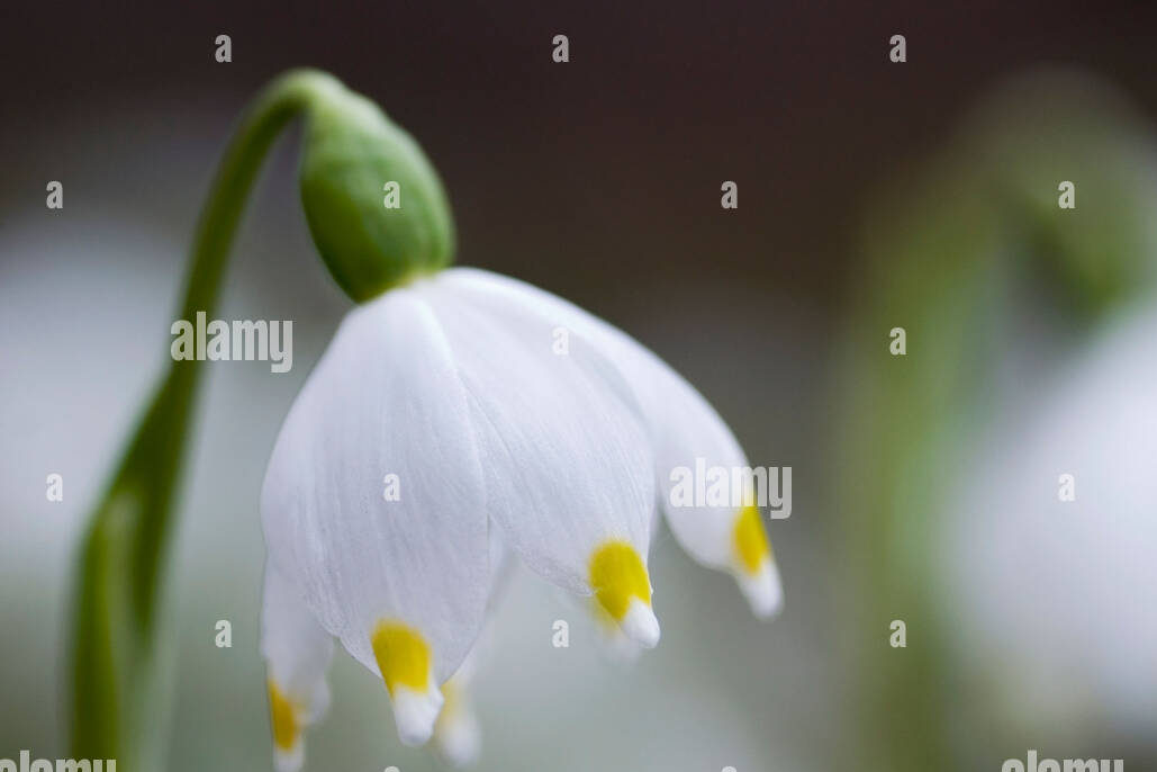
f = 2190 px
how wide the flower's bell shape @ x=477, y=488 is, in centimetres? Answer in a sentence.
Measured across, the flower's bell shape @ x=477, y=488 comes to 2.1 centimetres.
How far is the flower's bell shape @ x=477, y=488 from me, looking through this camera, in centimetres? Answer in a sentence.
The flower's bell shape @ x=477, y=488 appears at a camera distance of 9.8 centimetres.
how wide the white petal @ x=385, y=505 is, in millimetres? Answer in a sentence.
The white petal @ x=385, y=505 has a width of 10 millimetres.
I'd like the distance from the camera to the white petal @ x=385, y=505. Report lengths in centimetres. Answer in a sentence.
The white petal @ x=385, y=505 appears at a camera distance of 9.8 centimetres.
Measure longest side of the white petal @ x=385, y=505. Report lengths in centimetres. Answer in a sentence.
In the real world, the longest dimension of the white petal @ x=385, y=505 is about 2.0 centimetres.
